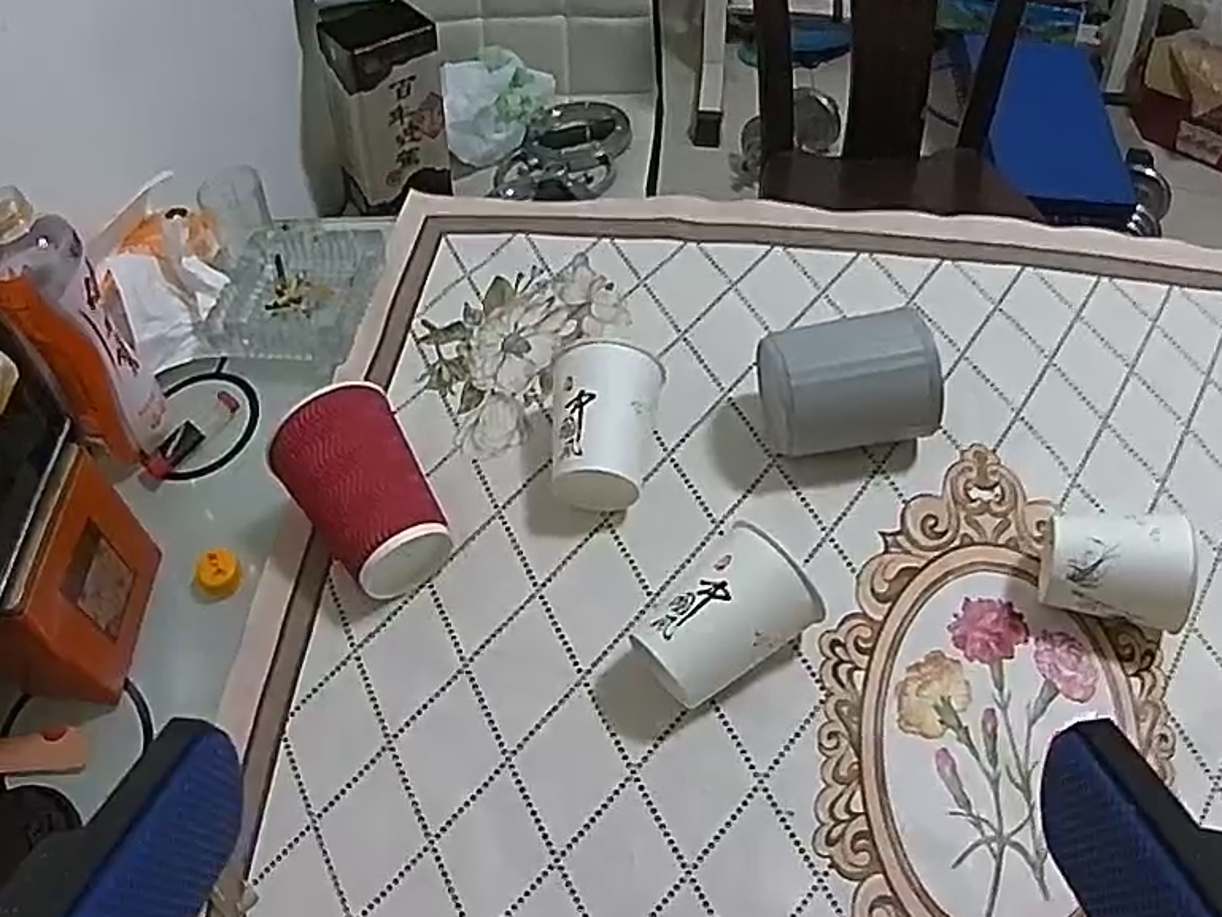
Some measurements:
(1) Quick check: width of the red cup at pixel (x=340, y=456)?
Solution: Looks like 7.1 centimetres.
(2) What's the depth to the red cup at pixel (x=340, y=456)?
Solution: Roughly 54.4 centimetres.
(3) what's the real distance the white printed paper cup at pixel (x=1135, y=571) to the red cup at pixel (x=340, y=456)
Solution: roughly 45.8 centimetres
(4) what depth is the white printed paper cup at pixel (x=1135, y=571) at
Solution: The camera is 49.6 centimetres from the white printed paper cup at pixel (x=1135, y=571).
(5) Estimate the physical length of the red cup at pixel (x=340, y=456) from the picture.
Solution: around 12.8 centimetres
